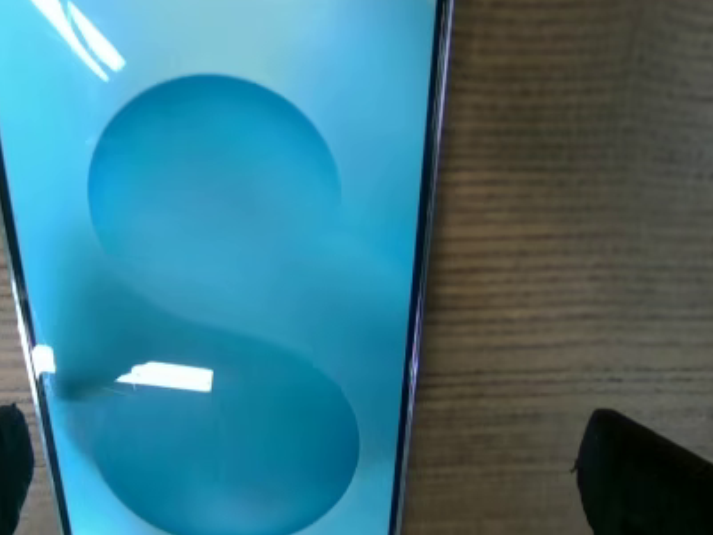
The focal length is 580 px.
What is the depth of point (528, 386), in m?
0.119
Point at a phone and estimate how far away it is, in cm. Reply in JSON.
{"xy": [208, 47], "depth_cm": 8.7}
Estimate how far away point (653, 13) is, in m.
0.094
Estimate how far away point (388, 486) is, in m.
0.123
